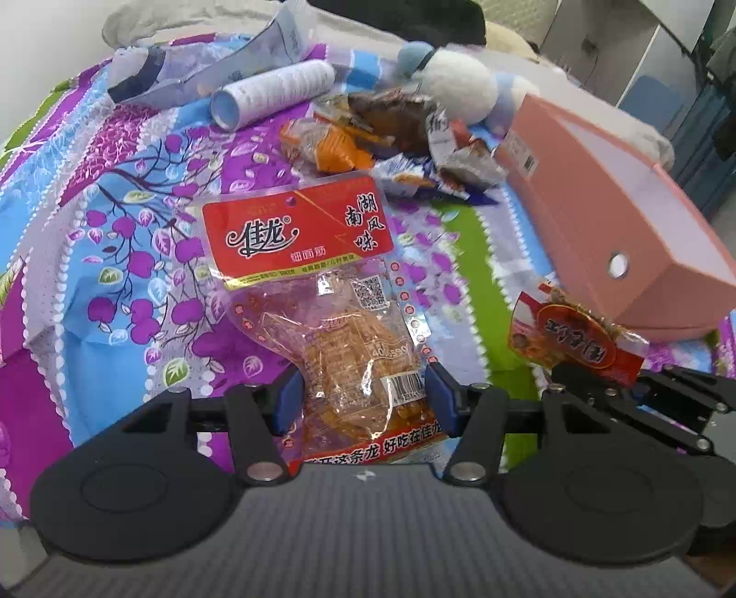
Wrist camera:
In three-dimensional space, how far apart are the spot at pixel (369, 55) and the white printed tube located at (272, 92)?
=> 245 mm
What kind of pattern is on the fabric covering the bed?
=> Branches with leaves and fruit-like shapes, plus stripes
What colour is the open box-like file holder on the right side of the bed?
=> Salmon pink
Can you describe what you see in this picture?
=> Your gripper is around a clear-and-red snack package above a colourful patterned cloth, with other snack packets, a white printed tube, a pink box and a plush toy lying further back, and a second gripper at the right holding a small red packet.
